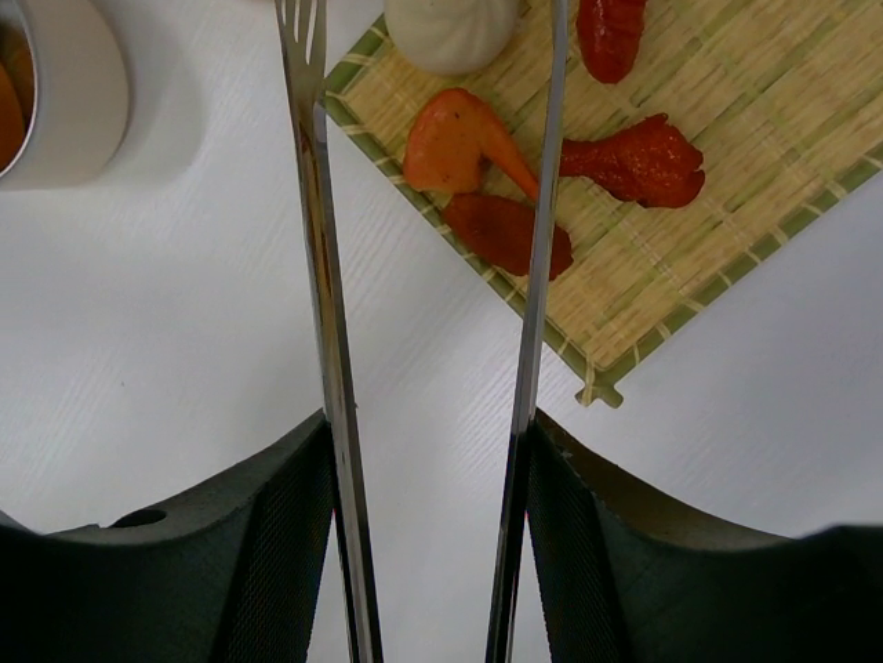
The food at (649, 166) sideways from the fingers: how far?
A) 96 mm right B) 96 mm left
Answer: A)
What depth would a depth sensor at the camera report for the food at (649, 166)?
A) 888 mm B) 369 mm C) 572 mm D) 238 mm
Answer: D)
